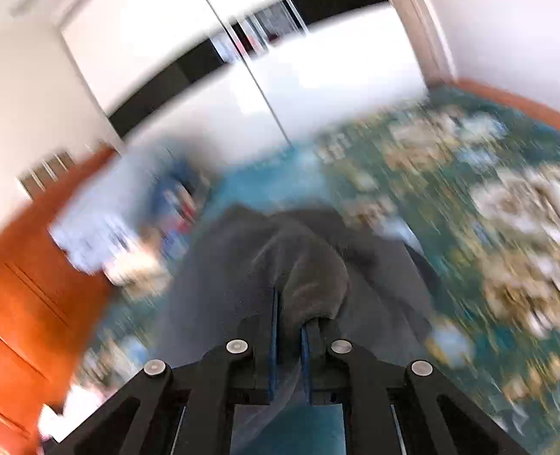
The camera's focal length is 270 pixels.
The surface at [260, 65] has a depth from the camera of 139 cm.
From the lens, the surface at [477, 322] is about 30 cm away.
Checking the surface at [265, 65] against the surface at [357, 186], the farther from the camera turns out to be the surface at [265, 65].
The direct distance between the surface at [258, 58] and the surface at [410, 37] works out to 98 cm.
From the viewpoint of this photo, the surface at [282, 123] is 159 cm away.
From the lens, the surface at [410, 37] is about 119 cm away.
